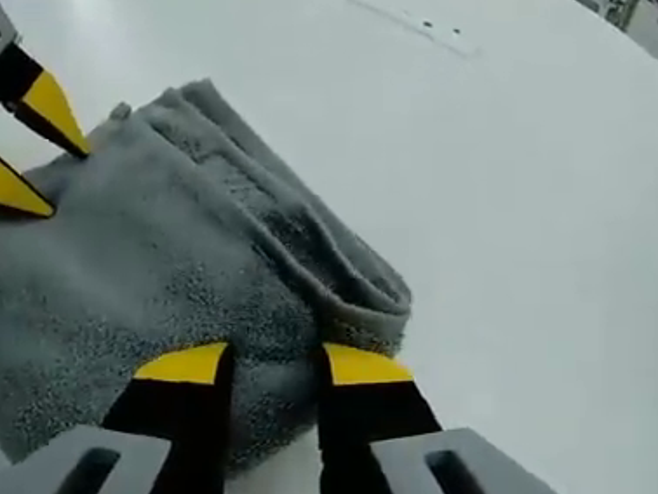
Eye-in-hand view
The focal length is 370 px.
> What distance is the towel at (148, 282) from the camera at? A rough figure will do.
Estimated at 14 cm.
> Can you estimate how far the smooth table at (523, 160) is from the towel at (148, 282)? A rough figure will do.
Straight line: 25 cm.
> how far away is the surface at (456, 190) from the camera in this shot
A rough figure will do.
Approximately 22 cm.
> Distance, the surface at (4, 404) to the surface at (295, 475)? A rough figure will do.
I get 12 cm.
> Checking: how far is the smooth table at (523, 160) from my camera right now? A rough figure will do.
Depth: 24 cm.
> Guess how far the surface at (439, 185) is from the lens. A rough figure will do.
I'd estimate 22 cm.
